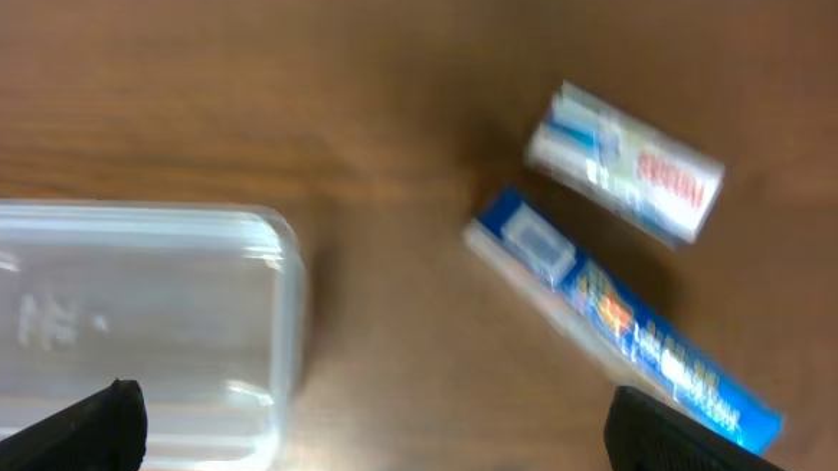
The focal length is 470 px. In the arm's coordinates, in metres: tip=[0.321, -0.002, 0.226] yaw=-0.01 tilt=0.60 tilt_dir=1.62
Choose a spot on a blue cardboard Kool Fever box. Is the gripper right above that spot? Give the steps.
Blue cardboard Kool Fever box: at (601, 316)
Going straight down, the gripper lands at: (388, 356)
Gap right in the image ≈ 0.103 m
Gap up in the image ≈ 0.025 m
Image right, in the arm's axes = (cos(yaw), sin(yaw)) = (cos(-0.01), sin(-0.01)) = (1.000, -0.010)
Image up, in the arm's axes = (-sin(yaw), cos(yaw)) = (0.010, 1.000)
Move = gap right × image right + gap up × image up = 0.103 × (1.000, -0.010) + 0.025 × (0.010, 1.000) = (0.103, 0.024) m
Target = tip + move = (0.321, -0.002) + (0.103, 0.024) = (0.424, 0.022) m
Length of the move = √(0.103² + 0.024²) = 0.106 m
Lined up (within 0.02 m)? 0.106 ≥ 0.02, so no
